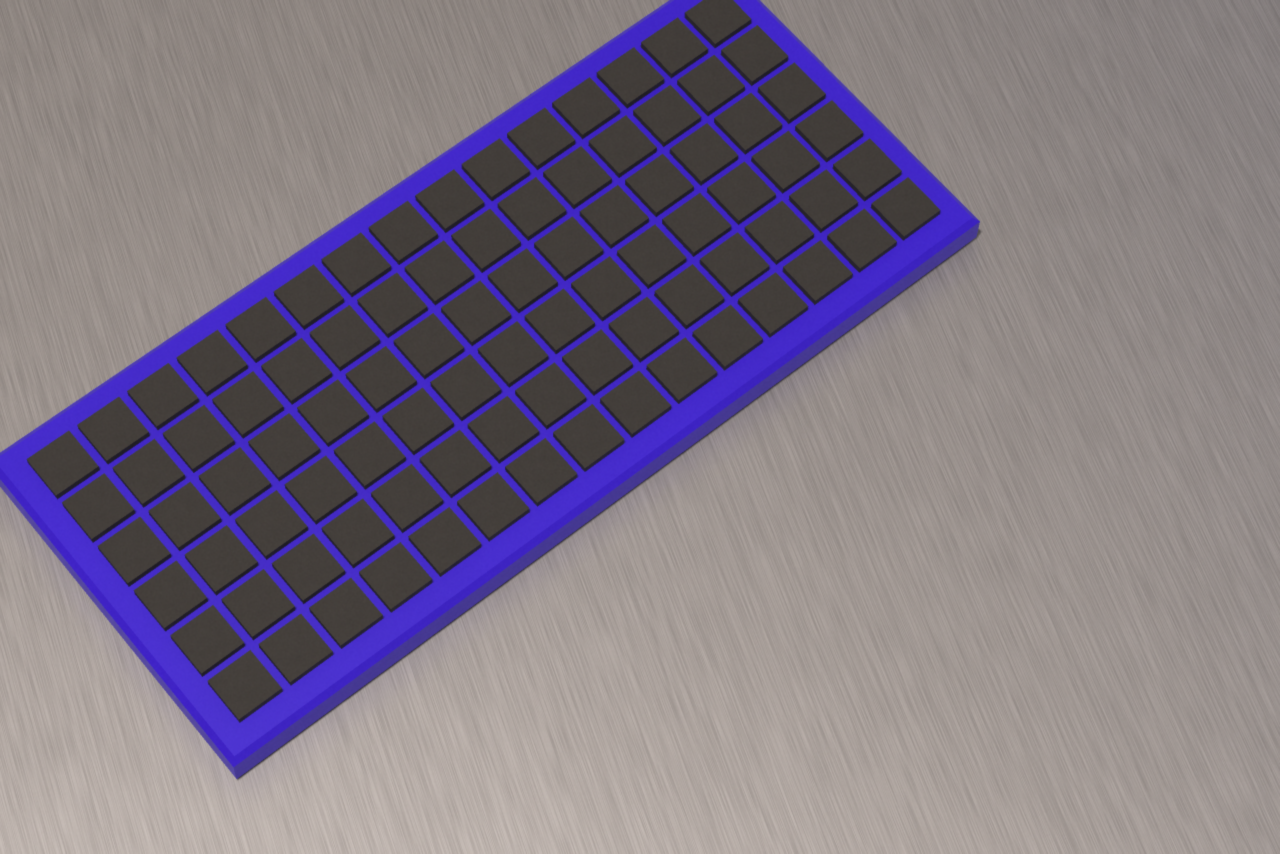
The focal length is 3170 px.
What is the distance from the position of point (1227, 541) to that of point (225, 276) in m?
0.333

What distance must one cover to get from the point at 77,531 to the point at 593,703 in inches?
6.59

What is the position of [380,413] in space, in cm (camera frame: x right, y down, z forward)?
(-8.2, -0.4, 99.6)

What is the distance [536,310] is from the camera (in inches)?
39.78

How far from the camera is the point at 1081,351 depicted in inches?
40.47

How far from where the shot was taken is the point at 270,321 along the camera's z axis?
100.6cm

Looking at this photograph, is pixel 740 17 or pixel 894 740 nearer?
pixel 894 740

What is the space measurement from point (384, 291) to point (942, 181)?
0.191 m

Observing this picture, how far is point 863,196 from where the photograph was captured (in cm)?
103.3

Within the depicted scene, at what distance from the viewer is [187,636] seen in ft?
3.141

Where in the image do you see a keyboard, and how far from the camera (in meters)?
[476, 365], 1.001 meters

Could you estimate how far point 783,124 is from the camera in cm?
104.7

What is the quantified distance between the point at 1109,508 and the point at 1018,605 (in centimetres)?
4.6

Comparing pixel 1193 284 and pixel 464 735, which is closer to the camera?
pixel 464 735

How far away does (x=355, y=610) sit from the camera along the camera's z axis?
0.962 m

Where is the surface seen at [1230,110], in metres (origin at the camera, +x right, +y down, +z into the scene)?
(0.200, -0.107, 1.071)

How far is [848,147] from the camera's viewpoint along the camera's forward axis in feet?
3.426
